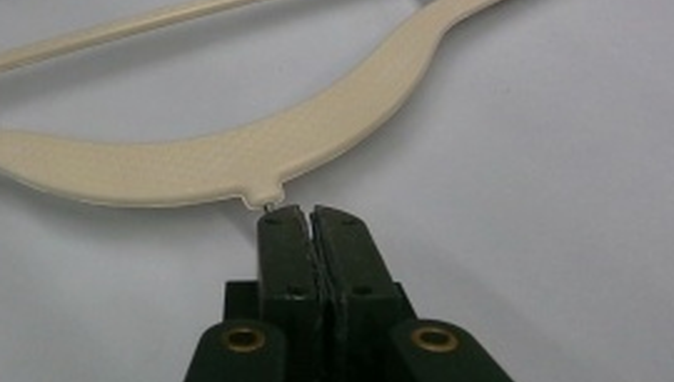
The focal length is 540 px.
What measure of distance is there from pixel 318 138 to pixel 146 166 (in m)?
0.040

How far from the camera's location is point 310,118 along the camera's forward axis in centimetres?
13.0

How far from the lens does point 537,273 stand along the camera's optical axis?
13.2 centimetres

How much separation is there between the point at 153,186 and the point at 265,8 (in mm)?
83

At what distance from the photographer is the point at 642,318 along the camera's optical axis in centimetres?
12.7

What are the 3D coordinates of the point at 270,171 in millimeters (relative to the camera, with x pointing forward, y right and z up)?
(117, -15, 4)

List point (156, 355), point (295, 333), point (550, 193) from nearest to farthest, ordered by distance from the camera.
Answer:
1. point (295, 333)
2. point (156, 355)
3. point (550, 193)

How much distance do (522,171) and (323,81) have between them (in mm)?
59

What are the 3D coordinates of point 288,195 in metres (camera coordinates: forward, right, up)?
(0.127, -0.012, -0.001)

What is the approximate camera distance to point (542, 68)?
0.543 feet

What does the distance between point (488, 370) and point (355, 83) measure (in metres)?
0.090

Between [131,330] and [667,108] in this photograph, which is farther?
[667,108]

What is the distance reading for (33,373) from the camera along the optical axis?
111 mm

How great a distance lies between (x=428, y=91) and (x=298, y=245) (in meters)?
0.086

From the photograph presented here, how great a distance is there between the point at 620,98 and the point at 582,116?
1.3 centimetres

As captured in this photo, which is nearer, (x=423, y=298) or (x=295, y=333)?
(x=295, y=333)

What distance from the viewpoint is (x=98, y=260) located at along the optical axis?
0.126m

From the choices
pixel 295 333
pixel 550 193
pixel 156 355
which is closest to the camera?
pixel 295 333

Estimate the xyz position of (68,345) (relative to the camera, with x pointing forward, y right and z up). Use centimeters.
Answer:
(11.5, -6.1, -3.5)

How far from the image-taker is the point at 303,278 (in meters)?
0.079

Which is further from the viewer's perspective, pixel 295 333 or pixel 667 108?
pixel 667 108

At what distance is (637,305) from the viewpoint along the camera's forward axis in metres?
0.129

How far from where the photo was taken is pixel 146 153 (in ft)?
0.400
